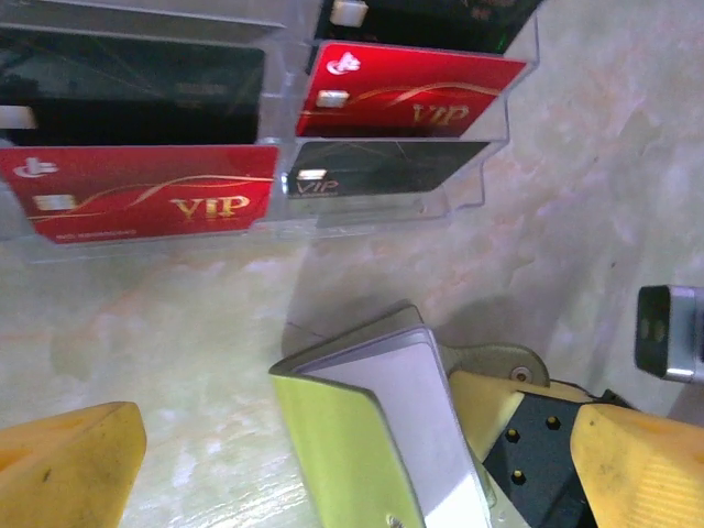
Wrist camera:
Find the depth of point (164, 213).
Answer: 0.169 m
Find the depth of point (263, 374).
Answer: 0.197 m
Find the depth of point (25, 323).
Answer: 0.165 m
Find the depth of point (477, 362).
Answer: 0.210 m
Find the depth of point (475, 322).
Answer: 0.243 m
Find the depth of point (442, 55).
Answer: 0.153 m
